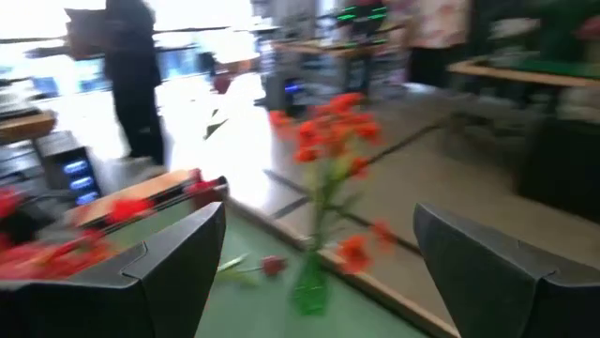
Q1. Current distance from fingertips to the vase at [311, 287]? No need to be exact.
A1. 40 cm

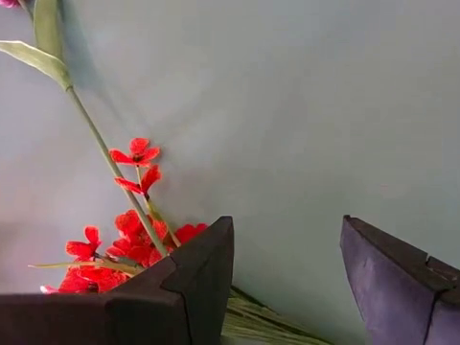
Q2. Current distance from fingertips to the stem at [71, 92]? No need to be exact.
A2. 22 cm

